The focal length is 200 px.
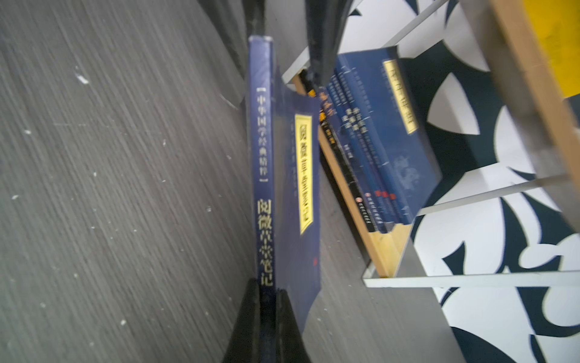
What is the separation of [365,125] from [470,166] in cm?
33.5

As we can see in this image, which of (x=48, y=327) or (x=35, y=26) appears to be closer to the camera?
(x=48, y=327)

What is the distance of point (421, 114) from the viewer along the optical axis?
1.365 feet

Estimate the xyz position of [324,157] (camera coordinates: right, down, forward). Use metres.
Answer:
(0.072, -0.037, 0.310)

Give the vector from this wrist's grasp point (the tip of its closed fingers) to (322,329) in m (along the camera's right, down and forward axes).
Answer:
(0.049, 0.093, 0.119)

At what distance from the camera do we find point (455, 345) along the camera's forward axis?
1.466 ft

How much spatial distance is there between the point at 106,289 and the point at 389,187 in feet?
0.81

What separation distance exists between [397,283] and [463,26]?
416 millimetres

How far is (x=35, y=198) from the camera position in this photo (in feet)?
0.36

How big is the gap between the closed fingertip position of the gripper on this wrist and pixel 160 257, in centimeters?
9.1

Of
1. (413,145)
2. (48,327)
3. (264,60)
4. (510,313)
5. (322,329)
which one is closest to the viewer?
(264,60)

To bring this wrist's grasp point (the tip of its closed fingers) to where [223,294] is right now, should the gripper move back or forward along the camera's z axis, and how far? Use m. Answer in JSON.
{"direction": "forward", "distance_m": 0.065}

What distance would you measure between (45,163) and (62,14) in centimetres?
10.8

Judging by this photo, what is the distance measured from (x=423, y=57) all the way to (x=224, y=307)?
0.51 meters

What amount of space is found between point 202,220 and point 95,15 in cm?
17.2

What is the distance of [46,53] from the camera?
0.13 m

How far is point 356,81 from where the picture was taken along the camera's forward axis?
0.21m

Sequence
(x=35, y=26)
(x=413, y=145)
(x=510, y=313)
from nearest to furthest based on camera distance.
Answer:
(x=35, y=26) → (x=413, y=145) → (x=510, y=313)

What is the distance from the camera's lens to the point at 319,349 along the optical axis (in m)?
0.20

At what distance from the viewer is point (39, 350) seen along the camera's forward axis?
97 millimetres

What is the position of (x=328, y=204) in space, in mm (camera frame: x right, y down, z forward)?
(72, 28, 284)

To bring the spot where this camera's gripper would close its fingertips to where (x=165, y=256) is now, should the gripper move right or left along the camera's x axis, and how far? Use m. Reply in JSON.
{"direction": "left", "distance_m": 0.077}

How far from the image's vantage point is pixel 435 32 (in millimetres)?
370

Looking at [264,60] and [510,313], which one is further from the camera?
[510,313]

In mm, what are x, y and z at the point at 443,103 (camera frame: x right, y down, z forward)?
(321, -145, 391)

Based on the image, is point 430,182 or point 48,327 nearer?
point 48,327

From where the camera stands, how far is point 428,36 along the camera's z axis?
14.86 inches
